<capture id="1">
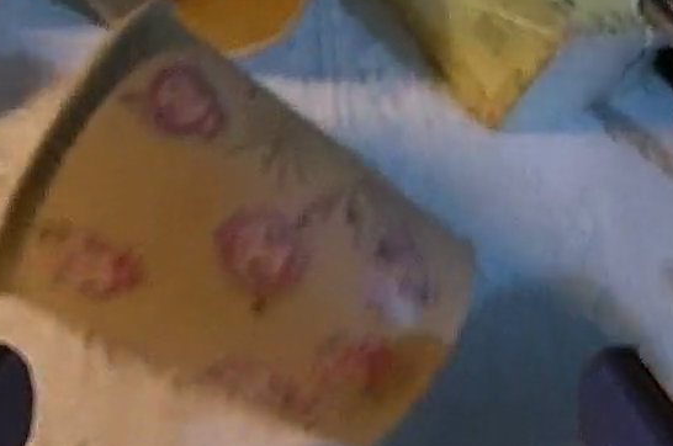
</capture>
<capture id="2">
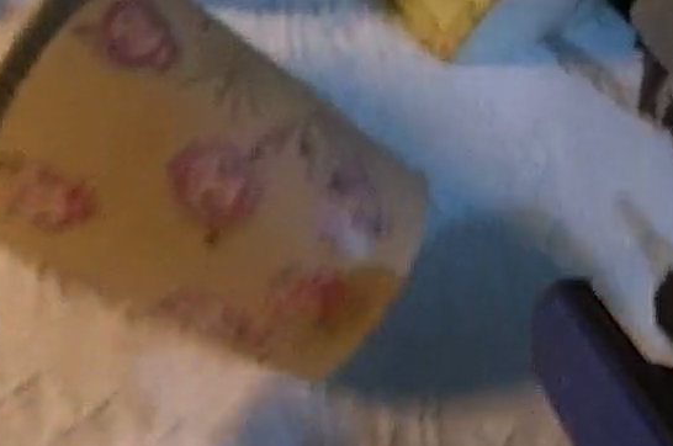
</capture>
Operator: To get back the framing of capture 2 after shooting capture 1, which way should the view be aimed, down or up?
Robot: down
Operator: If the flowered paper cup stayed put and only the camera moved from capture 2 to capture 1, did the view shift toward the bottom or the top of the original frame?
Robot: the top
